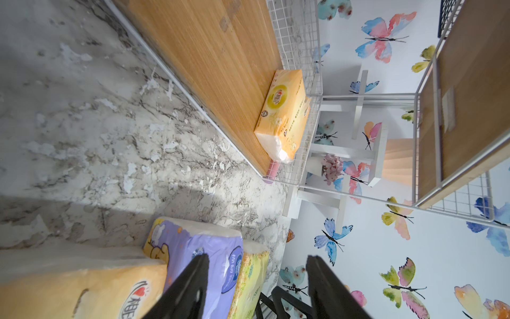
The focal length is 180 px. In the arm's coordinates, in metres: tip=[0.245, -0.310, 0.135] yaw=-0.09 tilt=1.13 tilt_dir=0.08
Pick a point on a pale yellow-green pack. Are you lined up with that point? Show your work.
Pale yellow-green pack: at (285, 110)
Spot straight below the gripper: (124, 209)
Gap right in the image ≈ 0.204 m
Gap up in the image ≈ 0.065 m
Image right, in the arm's axes = (cos(yaw), sin(yaw)) = (cos(-0.09), sin(-0.09)) = (0.996, -0.090)
Image up, in the arm's axes = (-sin(yaw), cos(yaw)) = (0.090, 0.996)
Move = gap right × image right + gap up × image up = 0.204 × (0.996, -0.090) + 0.065 × (0.090, 0.996) = (0.209, 0.046) m
Goal = tip + move = (0.245, -0.310) + (0.209, 0.046) = (0.454, -0.264) m
Length of the move = √(0.209² + 0.046²) = 0.214 m
Lined up (within 0.02 m)? 0.214 ≥ 0.02, so no
